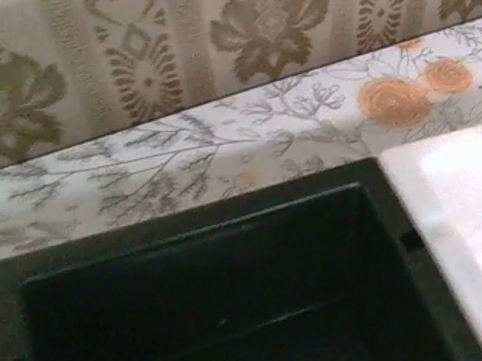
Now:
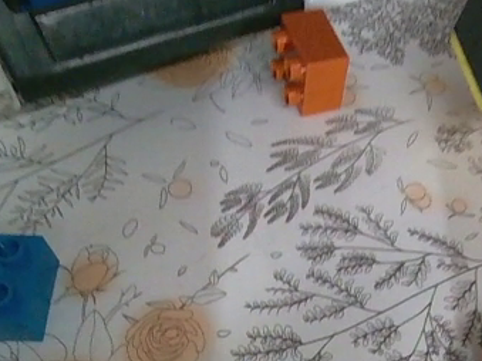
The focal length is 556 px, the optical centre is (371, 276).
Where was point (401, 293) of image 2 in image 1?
out of view
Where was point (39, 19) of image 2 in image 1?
out of view
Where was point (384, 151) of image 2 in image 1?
out of view
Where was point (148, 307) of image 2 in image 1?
out of view
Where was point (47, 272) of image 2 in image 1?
out of view
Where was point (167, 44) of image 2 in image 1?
out of view
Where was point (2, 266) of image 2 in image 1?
out of view
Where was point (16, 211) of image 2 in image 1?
out of view
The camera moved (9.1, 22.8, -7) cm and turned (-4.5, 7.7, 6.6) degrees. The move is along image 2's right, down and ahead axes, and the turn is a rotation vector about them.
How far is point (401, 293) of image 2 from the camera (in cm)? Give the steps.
Same point in image 1: out of view, so can't triangulate
Depth: about 22.2 cm
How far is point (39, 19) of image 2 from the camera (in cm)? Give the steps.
Same point in image 1: out of view, so can't triangulate
Depth: about 19.2 cm
